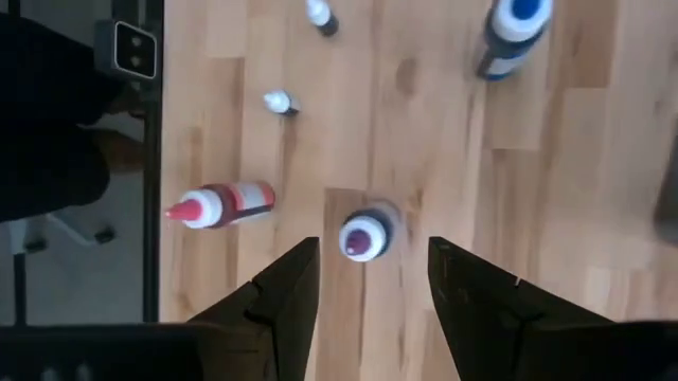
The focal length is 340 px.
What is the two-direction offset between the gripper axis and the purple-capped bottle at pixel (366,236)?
Right: 0.2 cm / down: 4.2 cm.
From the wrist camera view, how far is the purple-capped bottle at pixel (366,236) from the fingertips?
About 9.8 cm.
